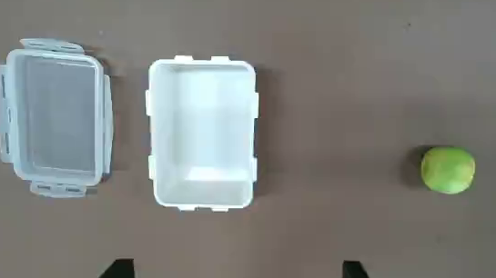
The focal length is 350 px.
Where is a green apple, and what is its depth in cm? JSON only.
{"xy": [449, 167], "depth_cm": 56.8}
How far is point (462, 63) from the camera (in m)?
0.598
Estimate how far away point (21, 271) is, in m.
0.679
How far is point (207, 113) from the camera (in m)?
0.610
